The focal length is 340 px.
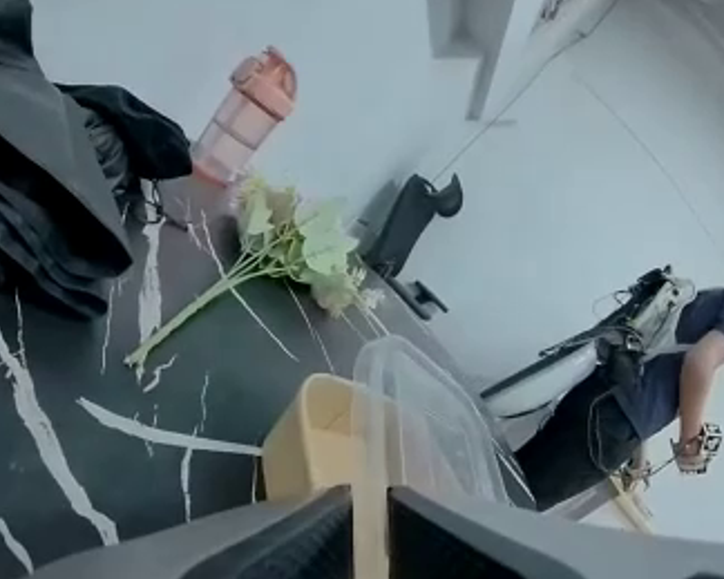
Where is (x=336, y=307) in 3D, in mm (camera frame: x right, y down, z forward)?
(-28, 19, 360)

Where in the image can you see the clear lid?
[432,410]

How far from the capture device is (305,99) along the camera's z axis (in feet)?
2.382

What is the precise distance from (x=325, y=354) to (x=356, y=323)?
12.1 cm

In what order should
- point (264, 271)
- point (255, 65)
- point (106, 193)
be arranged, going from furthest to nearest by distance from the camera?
1. point (255, 65)
2. point (264, 271)
3. point (106, 193)

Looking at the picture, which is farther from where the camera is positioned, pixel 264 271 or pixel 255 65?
pixel 255 65

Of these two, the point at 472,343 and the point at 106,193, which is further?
the point at 472,343

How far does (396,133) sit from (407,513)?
1370mm

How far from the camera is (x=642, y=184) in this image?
1543mm

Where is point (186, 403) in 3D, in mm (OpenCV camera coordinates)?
(-89, 56, 153)

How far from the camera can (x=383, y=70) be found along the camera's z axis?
0.871m

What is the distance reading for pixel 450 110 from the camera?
1439 millimetres

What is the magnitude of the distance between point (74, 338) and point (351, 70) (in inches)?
33.95

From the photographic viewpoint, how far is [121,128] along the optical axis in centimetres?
21.3

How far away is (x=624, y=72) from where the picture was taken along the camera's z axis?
1476mm

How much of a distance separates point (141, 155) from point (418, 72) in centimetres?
105.1

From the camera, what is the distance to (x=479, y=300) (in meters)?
1.810

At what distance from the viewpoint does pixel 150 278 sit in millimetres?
202
